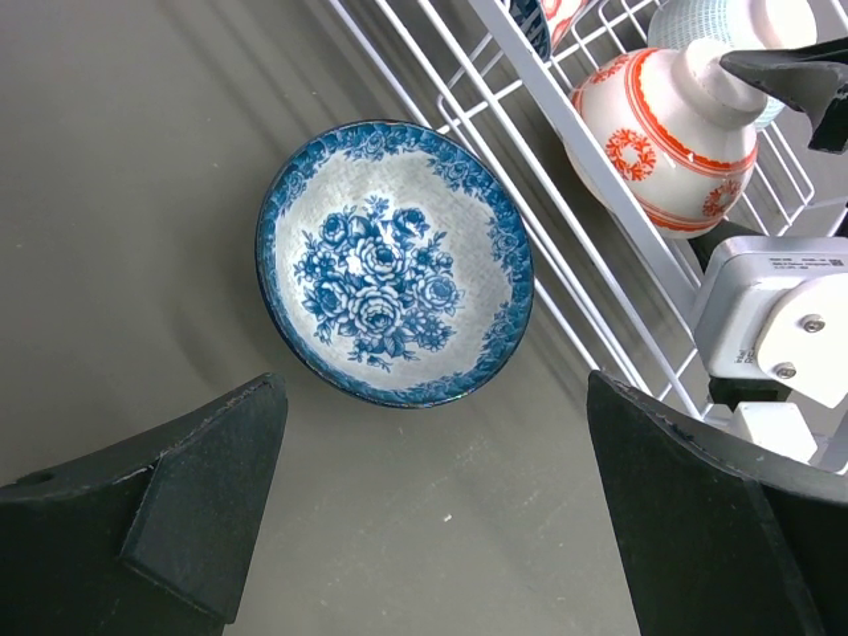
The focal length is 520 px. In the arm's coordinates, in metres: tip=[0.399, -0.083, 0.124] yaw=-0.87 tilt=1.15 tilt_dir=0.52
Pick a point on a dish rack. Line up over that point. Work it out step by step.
Dish rack: pixel (493, 72)
Where the gripper would land: (383, 399)
Error right in the image ≈ 0.075 m
Error up in the image ≈ 0.201 m
Image right, in the arm's axes = (cos(yaw), sin(yaw)) = (cos(-0.87), sin(-0.87)) = (0.645, -0.764)
Image up, in the arm's axes = (-sin(yaw), cos(yaw)) = (0.764, 0.645)
Move = error right * image right + error up * image up = 0.075 * (0.645, -0.764) + 0.201 * (0.764, 0.645) = (0.202, 0.072) m
Target = tip + move = (0.399, -0.083) + (0.202, 0.072) = (0.601, -0.011) m
Length of the move = sqrt(0.202^2 + 0.072^2) = 0.214 m
Lined up to begin with (within 0.02 m)? 0.214 >= 0.02, so no
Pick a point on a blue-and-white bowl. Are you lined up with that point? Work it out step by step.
Blue-and-white bowl: pixel (395, 265)
Where the gripper would land: (383, 399)
Error right in the image ≈ 0.015 m
Error up in the image ≈ 0.069 m
Image right, in the arm's axes = (cos(yaw), sin(yaw)) = (cos(-0.87), sin(-0.87)) = (0.645, -0.764)
Image up, in the arm's axes = (-sin(yaw), cos(yaw)) = (0.764, 0.645)
Move = error right * image right + error up * image up = 0.015 * (0.645, -0.764) + 0.069 * (0.764, 0.645) = (0.062, 0.033) m
Target = tip + move = (0.399, -0.083) + (0.062, 0.033) = (0.461, -0.050) m
Length of the move = sqrt(0.062^2 + 0.033^2) = 0.070 m
Lined up (within 0.02 m)? 0.070 >= 0.02, so no
